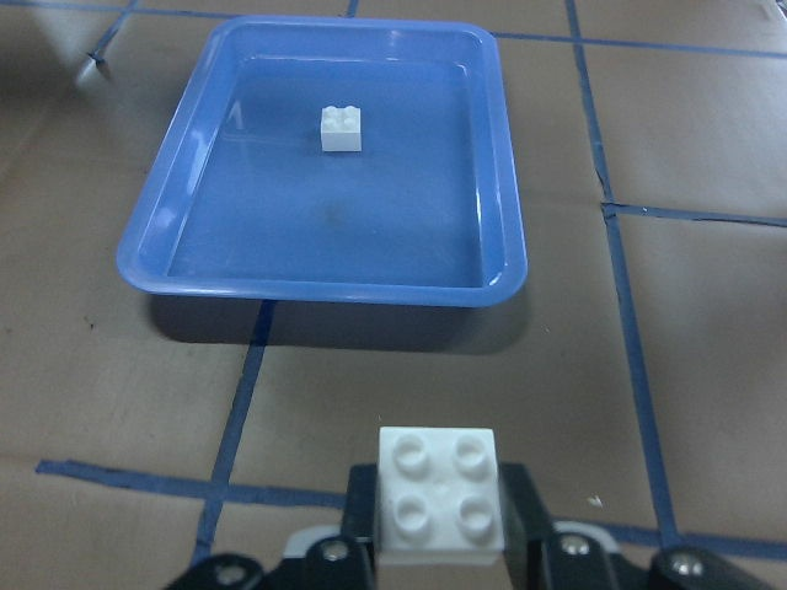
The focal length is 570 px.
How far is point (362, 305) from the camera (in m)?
0.380
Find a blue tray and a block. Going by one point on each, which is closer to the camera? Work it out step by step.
Blue tray: at (408, 220), depth ~ 43.0 cm
Block: at (438, 492), depth ~ 14.9 cm
Comparison: 14.9 < 43.0
Answer: block
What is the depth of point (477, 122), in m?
0.486
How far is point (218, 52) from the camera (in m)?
0.519
